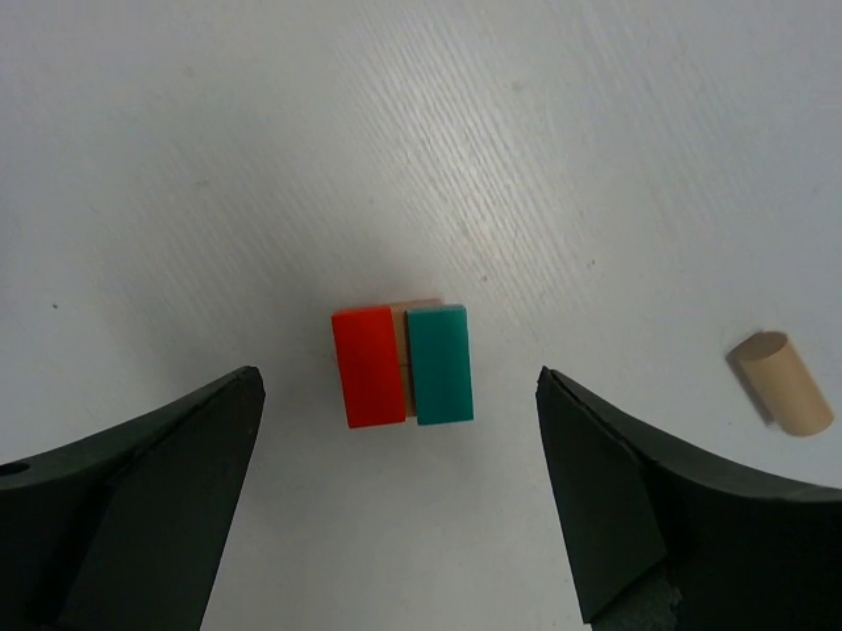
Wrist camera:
If this photo were printed on clear film and viewed from the back, would the tan cylinder located at column 767, row 358 be on the right or left of the red block located at column 363, row 331?
1: left
2: right
1
Seen from the camera, in which direction would pushing the tan cylinder located at column 767, row 358 sideways never bring it nearer to the teal block located at column 440, row 358: right or left?
1: left
2: right
2
